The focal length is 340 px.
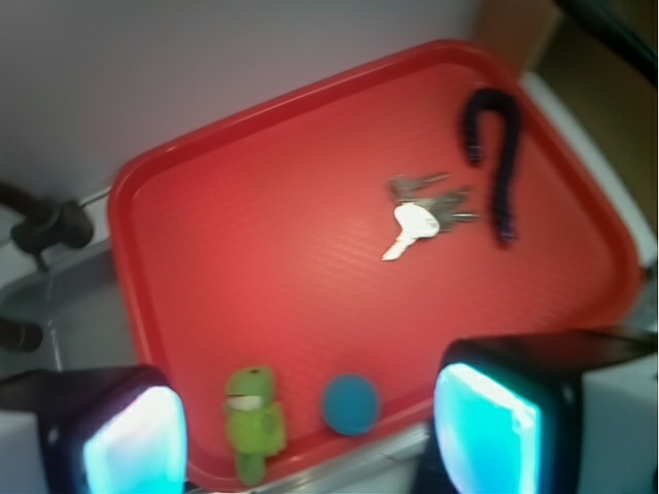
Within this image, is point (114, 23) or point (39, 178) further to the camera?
point (39, 178)

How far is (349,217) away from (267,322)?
11.5 centimetres

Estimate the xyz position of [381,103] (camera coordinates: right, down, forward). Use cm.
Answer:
(6.7, -14.6, 32.9)

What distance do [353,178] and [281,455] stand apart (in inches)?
9.17

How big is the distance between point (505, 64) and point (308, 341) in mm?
329

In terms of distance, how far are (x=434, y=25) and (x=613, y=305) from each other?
29.6cm

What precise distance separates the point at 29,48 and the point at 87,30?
0.045 meters

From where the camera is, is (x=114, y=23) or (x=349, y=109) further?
(x=349, y=109)

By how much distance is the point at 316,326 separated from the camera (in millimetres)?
280

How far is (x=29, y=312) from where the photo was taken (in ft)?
1.029

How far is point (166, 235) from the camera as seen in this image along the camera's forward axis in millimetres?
314

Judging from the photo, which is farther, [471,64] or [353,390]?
[471,64]

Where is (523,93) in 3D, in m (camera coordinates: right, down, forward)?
(0.201, -0.152, 0.308)

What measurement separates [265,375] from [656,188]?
1.212 feet

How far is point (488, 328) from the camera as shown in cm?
26.6

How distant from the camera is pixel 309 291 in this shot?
0.288m

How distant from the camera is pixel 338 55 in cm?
31.3

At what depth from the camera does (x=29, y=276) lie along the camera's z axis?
323 millimetres

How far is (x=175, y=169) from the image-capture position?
0.333m

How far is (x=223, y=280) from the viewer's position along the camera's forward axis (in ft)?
0.978

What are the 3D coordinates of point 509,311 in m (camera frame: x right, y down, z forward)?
(0.159, 0.048, 0.268)
